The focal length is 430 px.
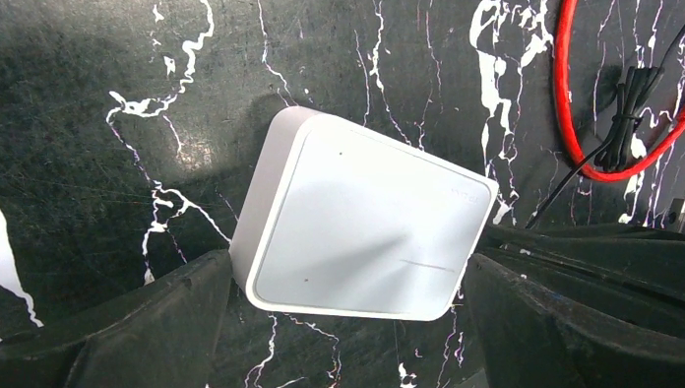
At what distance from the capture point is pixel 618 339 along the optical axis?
72mm

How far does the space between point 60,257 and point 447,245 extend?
14.0cm

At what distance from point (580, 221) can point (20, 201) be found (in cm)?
29.4

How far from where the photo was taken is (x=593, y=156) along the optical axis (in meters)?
0.258

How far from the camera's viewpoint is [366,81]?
0.538ft

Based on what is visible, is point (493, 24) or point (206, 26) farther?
point (493, 24)

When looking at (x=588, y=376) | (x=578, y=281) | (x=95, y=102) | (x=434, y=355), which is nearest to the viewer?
(x=588, y=376)

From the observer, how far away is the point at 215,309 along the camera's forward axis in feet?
0.444

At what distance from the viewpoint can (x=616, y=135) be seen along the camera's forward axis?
25.6 centimetres

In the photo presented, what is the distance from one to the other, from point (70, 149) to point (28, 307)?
0.050 meters

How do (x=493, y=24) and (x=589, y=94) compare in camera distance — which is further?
(x=589, y=94)

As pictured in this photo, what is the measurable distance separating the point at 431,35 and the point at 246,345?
0.478 feet

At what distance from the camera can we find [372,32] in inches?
6.28

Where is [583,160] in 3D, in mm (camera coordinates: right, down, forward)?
(142, -20, 248)

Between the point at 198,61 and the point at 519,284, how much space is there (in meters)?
0.113

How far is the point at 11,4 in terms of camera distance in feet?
0.351

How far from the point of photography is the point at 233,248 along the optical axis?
0.495 feet

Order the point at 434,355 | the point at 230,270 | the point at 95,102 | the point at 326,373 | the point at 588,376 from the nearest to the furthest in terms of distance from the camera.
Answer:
the point at 588,376 < the point at 95,102 < the point at 230,270 < the point at 326,373 < the point at 434,355

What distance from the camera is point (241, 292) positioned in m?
0.163

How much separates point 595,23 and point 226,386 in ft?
0.836

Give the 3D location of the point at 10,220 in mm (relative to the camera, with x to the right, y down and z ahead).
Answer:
(-92, 7, 119)

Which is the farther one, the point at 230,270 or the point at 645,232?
the point at 645,232

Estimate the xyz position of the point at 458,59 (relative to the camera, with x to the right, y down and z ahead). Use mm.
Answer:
(50, -58, 184)
